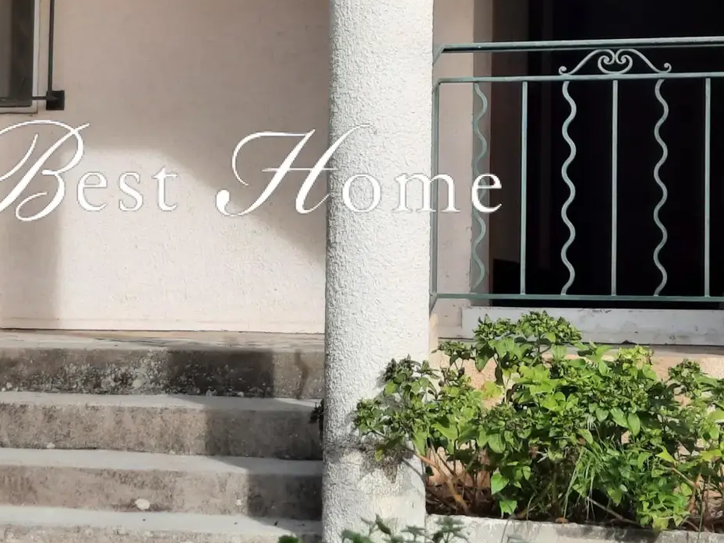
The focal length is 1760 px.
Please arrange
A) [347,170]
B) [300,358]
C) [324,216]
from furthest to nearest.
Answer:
[324,216] → [300,358] → [347,170]

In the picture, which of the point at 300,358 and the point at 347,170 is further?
the point at 300,358

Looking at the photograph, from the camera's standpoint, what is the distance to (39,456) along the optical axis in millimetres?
5555

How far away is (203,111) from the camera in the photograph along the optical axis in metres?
7.10

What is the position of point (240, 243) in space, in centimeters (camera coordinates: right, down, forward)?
(-49, -11, 706)

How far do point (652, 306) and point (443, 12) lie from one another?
60.1 inches

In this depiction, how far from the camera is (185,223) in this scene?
23.3 ft

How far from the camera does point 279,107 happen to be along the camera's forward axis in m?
7.03

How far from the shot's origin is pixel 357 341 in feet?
16.5

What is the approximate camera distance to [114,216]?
717cm

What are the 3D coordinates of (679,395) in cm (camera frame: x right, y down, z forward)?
(91, 35, 519)

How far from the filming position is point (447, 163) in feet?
22.6

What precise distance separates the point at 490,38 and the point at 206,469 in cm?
273

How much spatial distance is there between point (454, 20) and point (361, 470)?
2.46 meters

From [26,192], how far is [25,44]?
2.11ft

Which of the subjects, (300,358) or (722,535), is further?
(300,358)

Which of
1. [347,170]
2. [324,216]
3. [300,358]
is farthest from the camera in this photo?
[324,216]

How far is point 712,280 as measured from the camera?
9.04 meters

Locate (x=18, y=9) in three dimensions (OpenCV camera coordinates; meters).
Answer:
(-1.45, -1.10, 7.30)

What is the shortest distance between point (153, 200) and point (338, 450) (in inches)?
94.4

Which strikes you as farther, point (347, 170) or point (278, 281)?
point (278, 281)

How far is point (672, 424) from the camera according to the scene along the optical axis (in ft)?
16.5

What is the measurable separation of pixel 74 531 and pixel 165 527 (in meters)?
0.26
